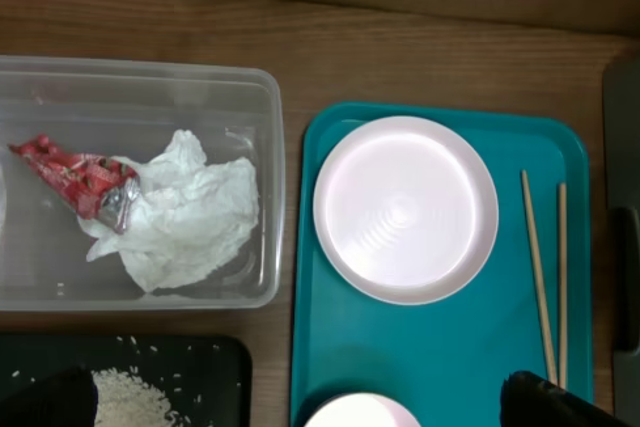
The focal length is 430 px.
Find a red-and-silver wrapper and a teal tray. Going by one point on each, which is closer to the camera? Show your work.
Red-and-silver wrapper: at (94, 182), depth ≈ 35.5 cm
Teal tray: at (432, 355), depth ≈ 42.5 cm
Depths: 35.5 < 42.5
Closer to the camera: red-and-silver wrapper
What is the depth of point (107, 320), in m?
0.40
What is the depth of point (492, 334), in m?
0.43
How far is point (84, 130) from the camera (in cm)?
41.2
